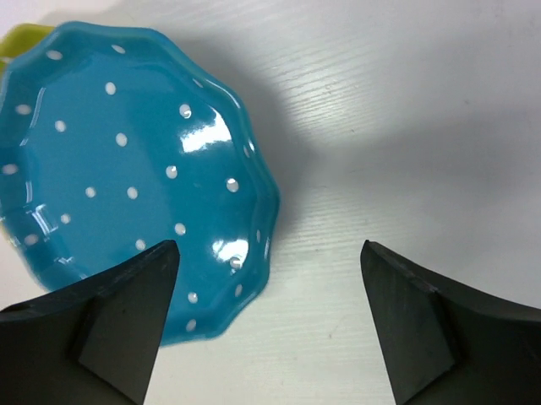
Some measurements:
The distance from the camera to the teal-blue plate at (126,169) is 20.3 cm.
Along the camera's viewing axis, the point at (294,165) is 20.3 cm out.
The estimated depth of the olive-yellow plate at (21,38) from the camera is 19.8 cm.
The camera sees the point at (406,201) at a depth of 19.1 cm.
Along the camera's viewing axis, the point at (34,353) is 6.1 cm out.
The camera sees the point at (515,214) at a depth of 17.7 cm.
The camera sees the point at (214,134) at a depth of 17.6 cm.
